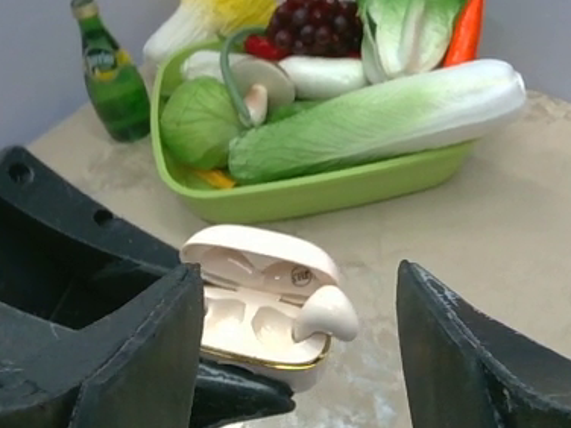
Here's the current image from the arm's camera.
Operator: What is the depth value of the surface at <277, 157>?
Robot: roughly 600 mm
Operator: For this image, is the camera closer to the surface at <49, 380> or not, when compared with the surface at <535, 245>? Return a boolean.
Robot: true
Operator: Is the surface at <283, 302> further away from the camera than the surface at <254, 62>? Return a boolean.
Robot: false
